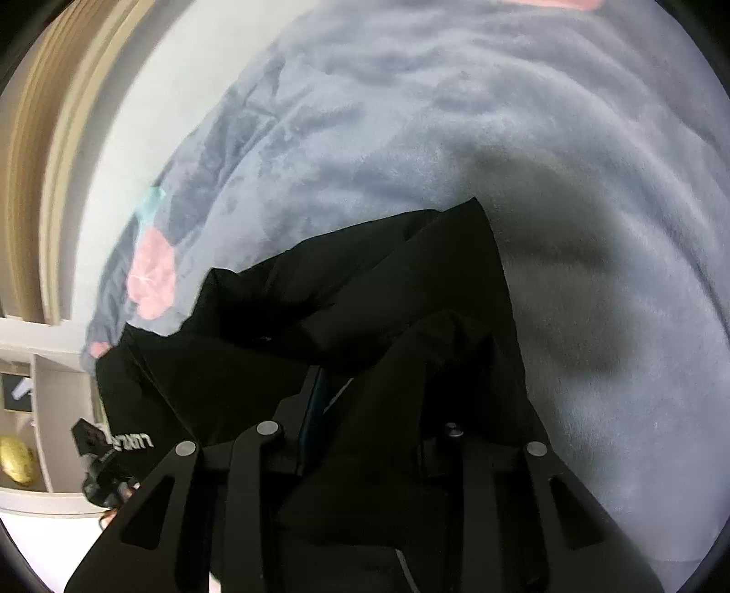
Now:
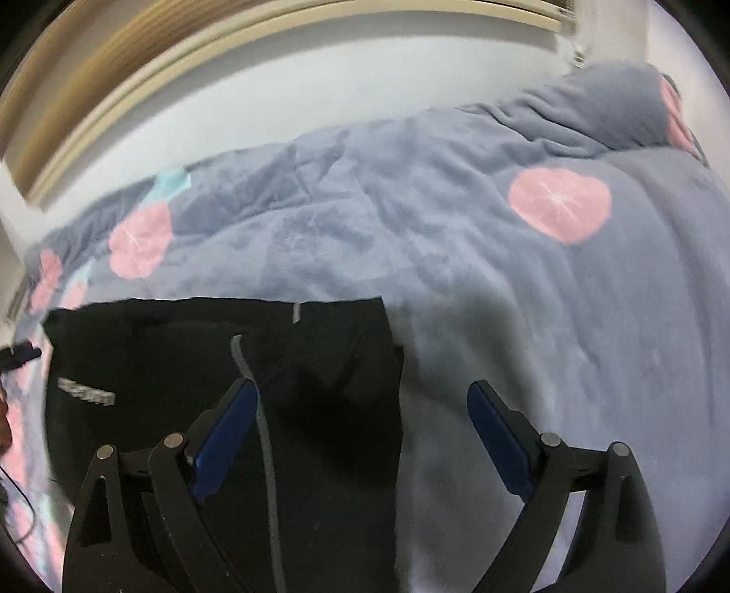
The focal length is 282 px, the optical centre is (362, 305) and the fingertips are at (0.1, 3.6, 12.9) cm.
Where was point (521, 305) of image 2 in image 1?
[592, 89]
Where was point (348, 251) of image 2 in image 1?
[342, 133]
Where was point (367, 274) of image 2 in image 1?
[379, 141]
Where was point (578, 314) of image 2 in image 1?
[660, 84]
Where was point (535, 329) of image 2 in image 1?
[626, 114]
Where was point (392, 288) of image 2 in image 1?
[417, 139]
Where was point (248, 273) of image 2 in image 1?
[249, 228]
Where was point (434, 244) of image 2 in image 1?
[439, 69]
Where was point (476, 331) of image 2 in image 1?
[557, 138]
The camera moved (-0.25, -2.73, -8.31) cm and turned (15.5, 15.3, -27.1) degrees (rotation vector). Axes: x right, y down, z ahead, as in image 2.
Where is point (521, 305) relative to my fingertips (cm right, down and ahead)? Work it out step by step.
In image 1: (592, 89)
Lens distortion: too large to triangulate
Estimated depth ≈ 22.1 cm
Right of the camera ≈ 14.1 cm
Down from the camera ≈ 0.0 cm
Offset = (right, down, depth) − fingertips = (14.1, 0.0, 22.1) − (0.1, 3.6, 12.9) = (14.0, -3.6, 9.2) cm
Would closing now pinch that exact spot? no
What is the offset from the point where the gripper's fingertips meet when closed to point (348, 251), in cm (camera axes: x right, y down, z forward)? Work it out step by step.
In image 1: (342, 133)
Lens distortion: too large to triangulate
Estimated depth ≈ 29.8 cm
Right of the camera = (x − centre x) × depth / focal length = (348 − 362) × 29.8 / 282 = -1.5 cm
Down from the camera = (y − centre y) × depth / focal length = (251 − 305) × 29.8 / 282 = -5.7 cm
Offset = (right, down, depth) − fingertips = (-1.5, -5.7, 29.8) − (0.1, 3.6, 12.9) = (-1.6, -9.3, 16.9) cm
Would closing now pinch that exact spot? no
